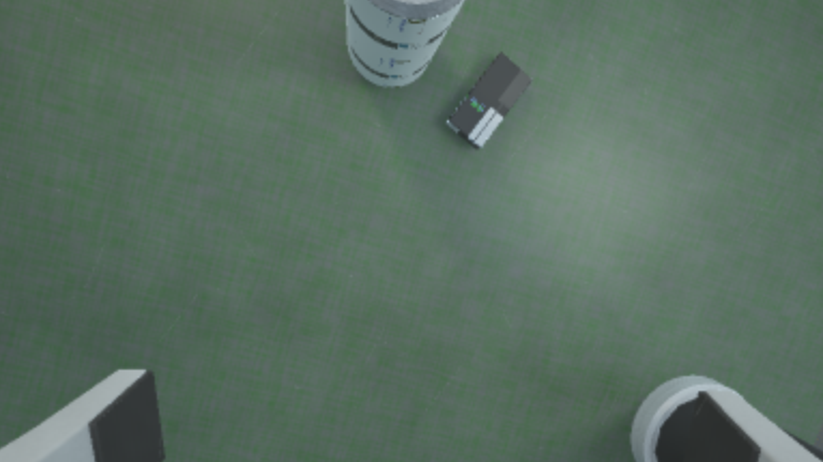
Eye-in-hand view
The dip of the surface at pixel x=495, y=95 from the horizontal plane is 0°.
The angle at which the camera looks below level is 82°.
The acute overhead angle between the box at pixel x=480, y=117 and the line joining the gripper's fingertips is 54°.
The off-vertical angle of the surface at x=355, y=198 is 90°.
